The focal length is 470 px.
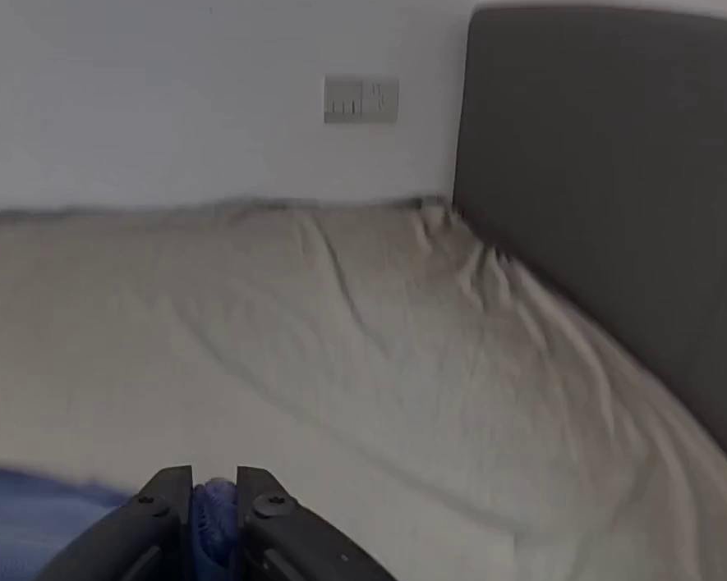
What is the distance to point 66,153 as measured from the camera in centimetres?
85.4

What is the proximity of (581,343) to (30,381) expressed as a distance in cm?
77.7

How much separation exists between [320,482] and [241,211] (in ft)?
2.373

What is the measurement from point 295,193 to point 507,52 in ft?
1.888

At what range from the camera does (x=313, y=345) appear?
0.614 metres

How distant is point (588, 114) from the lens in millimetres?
686

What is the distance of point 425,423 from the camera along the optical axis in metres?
0.517

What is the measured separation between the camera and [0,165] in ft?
2.644

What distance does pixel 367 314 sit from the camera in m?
0.699

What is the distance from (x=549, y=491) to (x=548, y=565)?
0.091 meters

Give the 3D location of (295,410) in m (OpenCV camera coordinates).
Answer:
(-0.072, 0.134, 0.506)

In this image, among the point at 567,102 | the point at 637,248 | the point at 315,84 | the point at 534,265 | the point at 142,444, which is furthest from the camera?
the point at 315,84

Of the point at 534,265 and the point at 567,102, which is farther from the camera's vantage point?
the point at 534,265

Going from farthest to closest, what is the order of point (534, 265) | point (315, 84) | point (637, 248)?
point (315, 84)
point (534, 265)
point (637, 248)

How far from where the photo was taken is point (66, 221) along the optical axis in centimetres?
86.5

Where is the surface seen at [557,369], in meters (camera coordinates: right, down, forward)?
(0.278, 0.110, 0.633)

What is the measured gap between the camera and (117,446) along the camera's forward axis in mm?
409

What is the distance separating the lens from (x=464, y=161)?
1086mm

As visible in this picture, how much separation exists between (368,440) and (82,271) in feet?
1.855

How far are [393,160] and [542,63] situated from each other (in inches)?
17.72

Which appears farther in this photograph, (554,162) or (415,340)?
(554,162)

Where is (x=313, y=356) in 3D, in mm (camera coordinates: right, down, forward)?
(-63, 85, 596)

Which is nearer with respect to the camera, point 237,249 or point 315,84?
point 237,249
